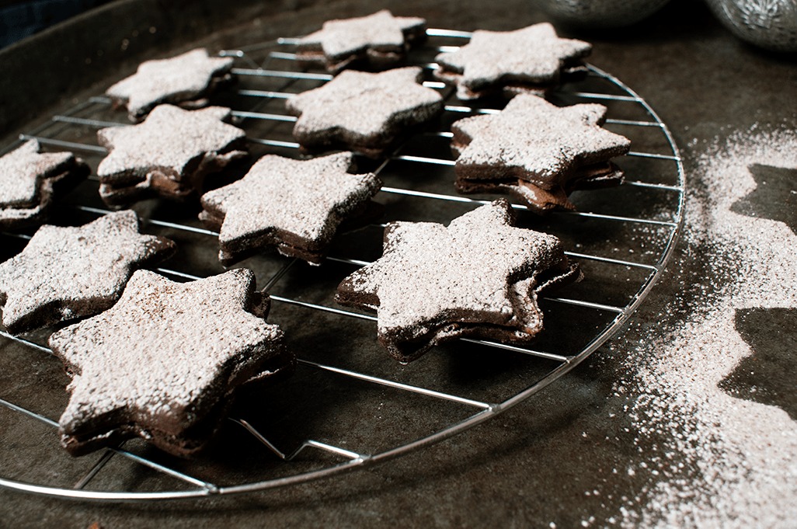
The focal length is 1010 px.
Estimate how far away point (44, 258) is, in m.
0.33
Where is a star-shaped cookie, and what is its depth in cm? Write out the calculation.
Location: (457, 281)
Edges: (340, 303), (575, 265)
Span in pixels = sqrt((575 - 340)**2 + (303 - 265)**2) = 238 px
Physical span ~ 6.7 cm
Distance from the camera = focal length * physical span / span in pixels = 1010 * 6.7 / 238 = 28.4 cm
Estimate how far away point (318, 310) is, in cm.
31.7
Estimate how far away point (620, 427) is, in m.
0.27
